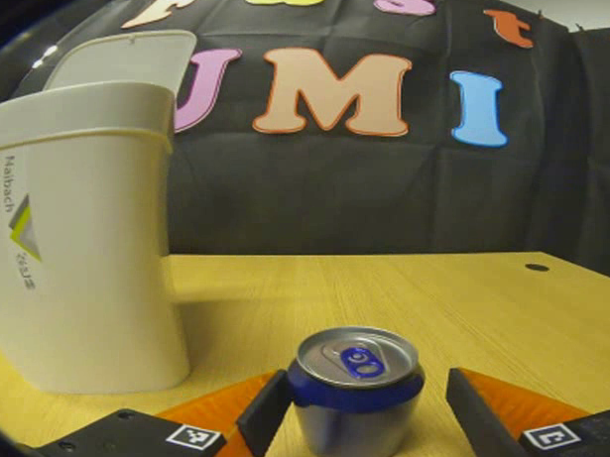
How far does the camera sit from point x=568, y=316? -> About 28.7 cm.
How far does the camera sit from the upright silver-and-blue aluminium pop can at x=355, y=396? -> About 11.0 cm.
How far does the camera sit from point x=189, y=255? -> About 67.0 cm.
